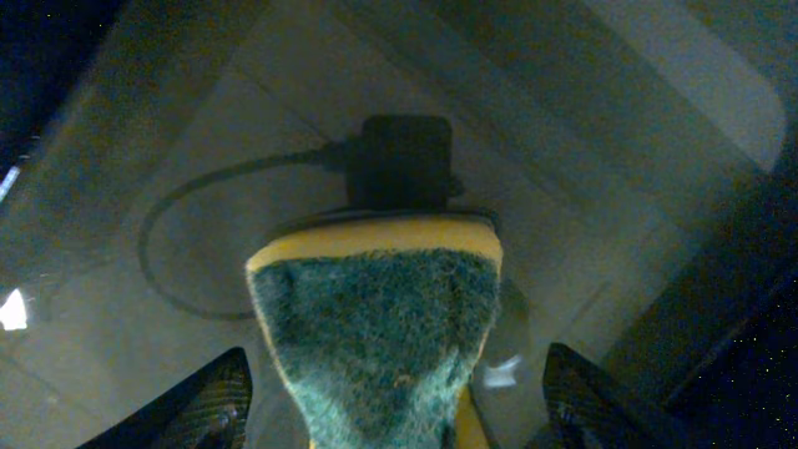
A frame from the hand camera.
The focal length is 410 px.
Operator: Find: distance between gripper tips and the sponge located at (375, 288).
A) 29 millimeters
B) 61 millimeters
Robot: A
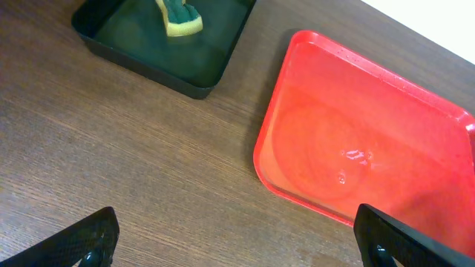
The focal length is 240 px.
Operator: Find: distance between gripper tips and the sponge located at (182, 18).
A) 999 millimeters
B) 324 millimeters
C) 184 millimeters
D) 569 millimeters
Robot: B
